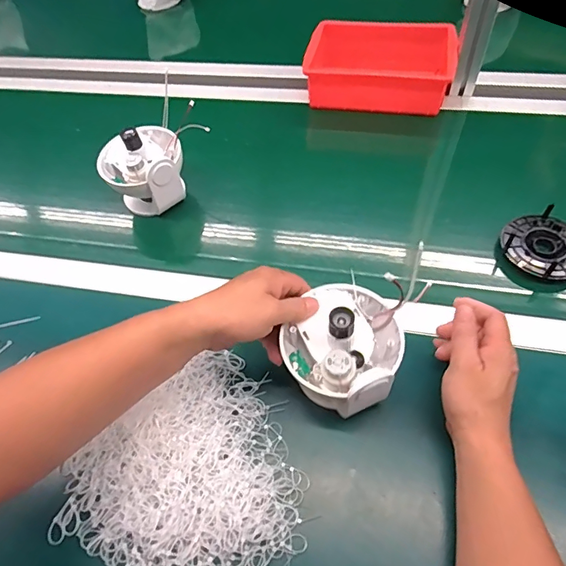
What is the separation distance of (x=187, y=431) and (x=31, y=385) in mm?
151

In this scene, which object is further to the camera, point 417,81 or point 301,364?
point 417,81

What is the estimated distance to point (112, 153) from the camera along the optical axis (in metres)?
0.629

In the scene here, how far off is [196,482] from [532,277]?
1.506 feet

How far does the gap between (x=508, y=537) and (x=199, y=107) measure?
2.525 feet

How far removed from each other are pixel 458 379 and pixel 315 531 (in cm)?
19.2

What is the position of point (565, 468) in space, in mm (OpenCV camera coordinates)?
(271, 178, 417)

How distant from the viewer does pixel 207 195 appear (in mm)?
684

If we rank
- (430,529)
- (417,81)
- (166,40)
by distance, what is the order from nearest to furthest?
(430,529)
(417,81)
(166,40)

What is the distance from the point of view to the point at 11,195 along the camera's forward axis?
958 millimetres

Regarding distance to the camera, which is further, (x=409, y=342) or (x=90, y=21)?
(x=90, y=21)

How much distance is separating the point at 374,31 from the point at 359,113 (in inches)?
6.52

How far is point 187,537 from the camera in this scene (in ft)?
1.279

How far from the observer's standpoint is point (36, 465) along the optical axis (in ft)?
1.138

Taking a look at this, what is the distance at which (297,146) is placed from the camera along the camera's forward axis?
30.96 inches

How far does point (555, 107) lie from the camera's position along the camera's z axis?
70.8 centimetres

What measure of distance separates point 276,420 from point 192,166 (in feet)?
1.424

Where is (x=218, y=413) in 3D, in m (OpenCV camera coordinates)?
(-0.066, 0.135, 0.449)

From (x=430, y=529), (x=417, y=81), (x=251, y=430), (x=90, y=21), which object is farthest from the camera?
(x=90, y=21)

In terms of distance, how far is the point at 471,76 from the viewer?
72.6cm

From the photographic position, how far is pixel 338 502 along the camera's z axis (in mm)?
412

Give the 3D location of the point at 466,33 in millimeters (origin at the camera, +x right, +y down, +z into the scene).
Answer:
(286, -390, 679)
